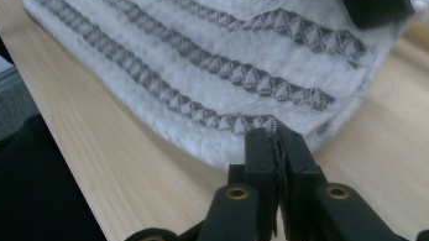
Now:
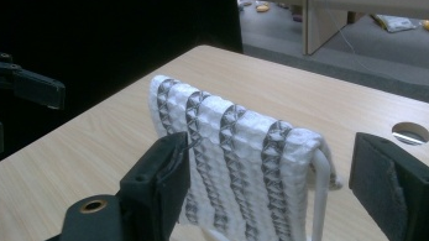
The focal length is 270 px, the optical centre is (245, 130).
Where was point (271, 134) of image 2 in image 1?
moved
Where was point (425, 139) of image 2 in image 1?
out of view
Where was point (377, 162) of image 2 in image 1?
on the gripper
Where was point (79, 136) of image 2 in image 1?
out of view
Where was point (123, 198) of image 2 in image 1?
on the gripper
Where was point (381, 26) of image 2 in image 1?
out of view
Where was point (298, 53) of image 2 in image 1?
out of view
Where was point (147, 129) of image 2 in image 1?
out of view
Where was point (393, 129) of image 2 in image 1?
out of view
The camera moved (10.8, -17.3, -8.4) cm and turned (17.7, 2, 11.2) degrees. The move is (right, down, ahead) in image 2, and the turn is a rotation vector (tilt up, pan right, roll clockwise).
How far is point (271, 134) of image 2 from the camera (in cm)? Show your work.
Same point in image 1: it moved, so can't triangulate
Depth by eye ~ 14.8 cm
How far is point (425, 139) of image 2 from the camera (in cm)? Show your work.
Same point in image 1: out of view, so can't triangulate
Depth by eye ~ 38.8 cm
